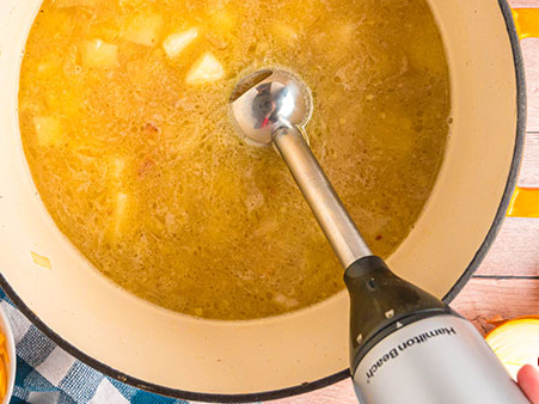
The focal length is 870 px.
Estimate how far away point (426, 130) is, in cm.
49.2
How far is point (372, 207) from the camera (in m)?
0.49
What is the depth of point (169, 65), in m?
0.49
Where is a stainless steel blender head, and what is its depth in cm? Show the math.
Position in the image: (282, 127)
Opposite edges: (251, 74), (356, 258)
Span in pixels = sqrt((356 - 251)^2 + (258 - 74)^2) = 212 px
Physical span ≈ 11.3 cm
Depth = focal length * physical span / span in pixels = 870 * 11.3 / 212 = 46.4 cm
